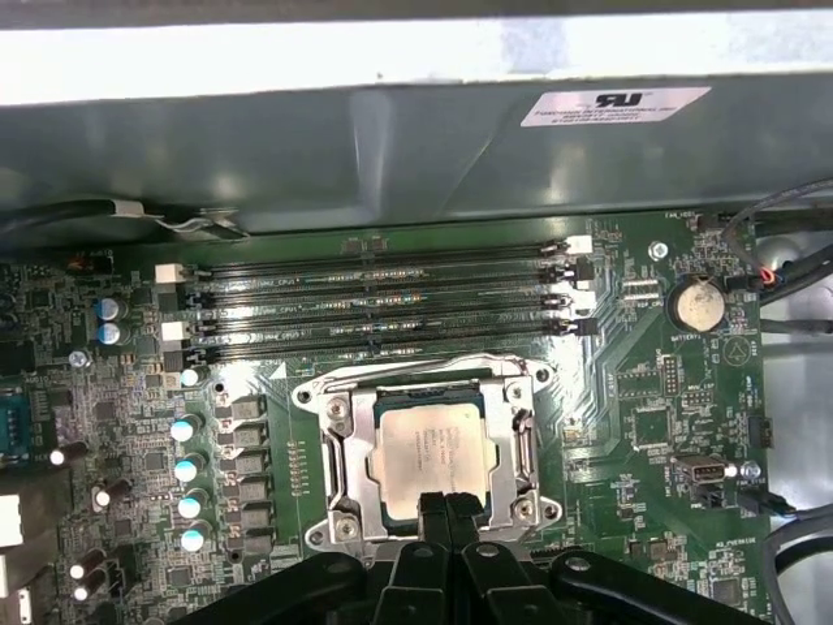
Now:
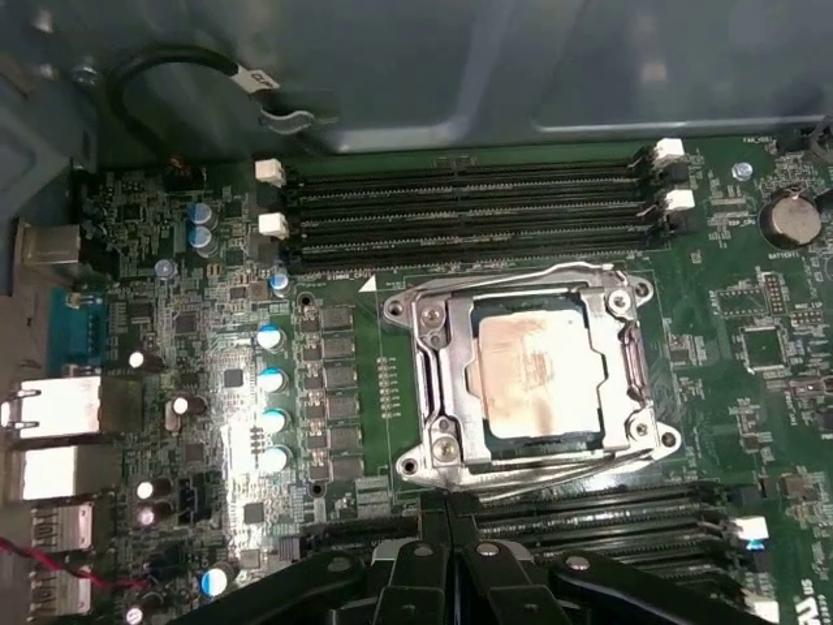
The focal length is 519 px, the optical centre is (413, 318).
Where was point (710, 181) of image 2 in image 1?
[624, 260]
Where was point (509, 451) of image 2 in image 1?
[404, 529]
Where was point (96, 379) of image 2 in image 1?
[18, 496]
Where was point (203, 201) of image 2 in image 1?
[111, 289]
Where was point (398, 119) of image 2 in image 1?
[303, 210]
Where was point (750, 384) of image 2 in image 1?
[634, 461]
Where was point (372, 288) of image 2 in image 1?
[283, 375]
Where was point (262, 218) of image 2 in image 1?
[164, 326]
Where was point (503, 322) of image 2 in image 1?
[404, 413]
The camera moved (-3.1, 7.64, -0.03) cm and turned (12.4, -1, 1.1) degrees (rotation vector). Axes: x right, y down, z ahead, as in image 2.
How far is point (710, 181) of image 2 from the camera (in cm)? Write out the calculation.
In image 1: (624, 260)
Lens distortion: small
Without the rotation = (624, 260) rotated by (-12.4, 1, -1.1) degrees = (634, 369)
Parallax in y = 369 - 181 = 188 px
Pixels from centre = 369 - 318 = 51 px
Depth = (focal length * move down - pixels from centre * move ahead) / parallax = (519 * 7.64 - 51 * (-0.03)) / 188 = (3965.16 - (-1.53)) / 188 = 3966.69 / 188 = 21.1 cm
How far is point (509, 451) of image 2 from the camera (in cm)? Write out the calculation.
In image 1: (404, 529)
Lens distortion: small
Without the rotation = (404, 529) rotated by (-12.4, 1, -1.1) degrees = (418, 675)
Parallax in y = 675 - 451 = 224 px
Pixels from centre = 675 - 318 = 357 px
Depth = (focal length * move down - pixels from centre * move ahead) / parallax = (519 * 7.64 - 357 * (-0.03)) / 224 = (3965.16 - (-10.71)) / 224 = 3975.87 / 224 = 17.7 cm
